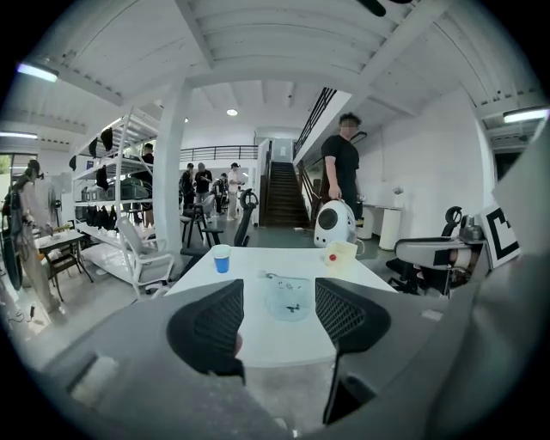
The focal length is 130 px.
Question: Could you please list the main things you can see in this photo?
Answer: There are black gripper jaws, a white table, a blue cup, several people, office chairs, white shelves and a staircase in view.

Question: Could you estimate how far the person seen at column 341, row 168 is from the camera (m)?
Answer: Somewhere near 1.20 meters.

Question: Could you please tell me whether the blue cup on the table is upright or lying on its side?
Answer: The blue cup is standing upright.

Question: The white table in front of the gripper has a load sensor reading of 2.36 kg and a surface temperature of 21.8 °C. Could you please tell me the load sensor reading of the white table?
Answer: The load sensor reading of the white table is 2.36 kg.

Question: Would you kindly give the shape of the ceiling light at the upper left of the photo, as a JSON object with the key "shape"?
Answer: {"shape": "long and narrow"}

Question: Guess how far the point at column 286, row 205 is from the lens. Use m.
Answer: The point at column 286, row 205 sits about 4.03 meters away.

Question: Please report the distance between the lens and the point at column 180, row 242. Use m.
Answer: 1.46 meters from the camera.

